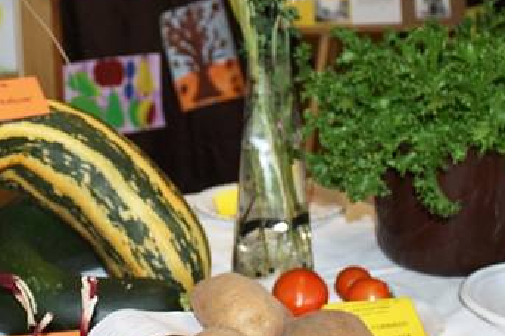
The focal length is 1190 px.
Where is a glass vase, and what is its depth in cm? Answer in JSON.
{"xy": [271, 173], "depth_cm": 120.5}
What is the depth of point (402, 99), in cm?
116.6
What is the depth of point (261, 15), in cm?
117.6
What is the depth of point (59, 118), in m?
1.18
